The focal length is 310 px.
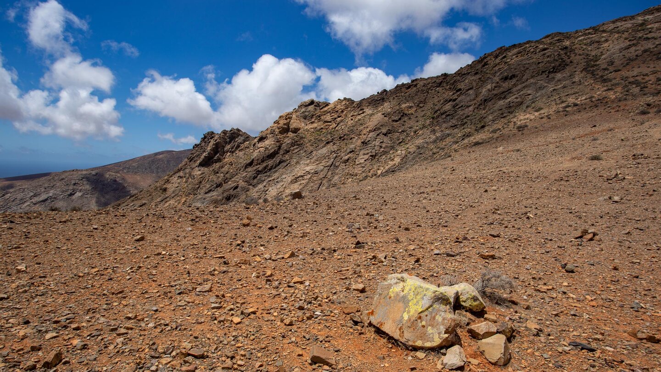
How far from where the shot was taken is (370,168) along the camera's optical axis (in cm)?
2977

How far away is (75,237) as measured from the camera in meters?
7.92

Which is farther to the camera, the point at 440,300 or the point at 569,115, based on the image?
the point at 569,115

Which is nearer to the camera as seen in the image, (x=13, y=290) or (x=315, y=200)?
(x=13, y=290)

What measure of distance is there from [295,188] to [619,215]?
88.9ft

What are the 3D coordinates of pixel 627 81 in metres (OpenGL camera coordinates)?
(22.64, 7.99, -23.70)

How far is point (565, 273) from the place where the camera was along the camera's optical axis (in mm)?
6133

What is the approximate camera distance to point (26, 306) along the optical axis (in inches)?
199

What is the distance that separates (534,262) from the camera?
6.66m

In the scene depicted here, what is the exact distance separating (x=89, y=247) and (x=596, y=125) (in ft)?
84.7

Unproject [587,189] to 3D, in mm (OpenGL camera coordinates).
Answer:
(8890, -119, -10750)

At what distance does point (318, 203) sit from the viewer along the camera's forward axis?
12555 mm

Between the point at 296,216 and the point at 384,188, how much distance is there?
612 cm

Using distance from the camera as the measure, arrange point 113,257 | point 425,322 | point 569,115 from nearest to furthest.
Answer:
point 425,322
point 113,257
point 569,115

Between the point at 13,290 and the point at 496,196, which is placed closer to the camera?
the point at 13,290

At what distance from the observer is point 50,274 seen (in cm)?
607

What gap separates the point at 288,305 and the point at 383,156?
26574mm

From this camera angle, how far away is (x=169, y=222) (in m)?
9.54

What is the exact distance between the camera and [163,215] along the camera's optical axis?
10273 millimetres

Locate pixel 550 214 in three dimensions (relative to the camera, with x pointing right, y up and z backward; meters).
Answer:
(6.57, -0.84, -9.29)

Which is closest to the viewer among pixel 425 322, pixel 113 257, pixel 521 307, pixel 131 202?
pixel 425 322

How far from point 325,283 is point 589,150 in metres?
16.3

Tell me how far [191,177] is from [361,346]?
49.4 metres
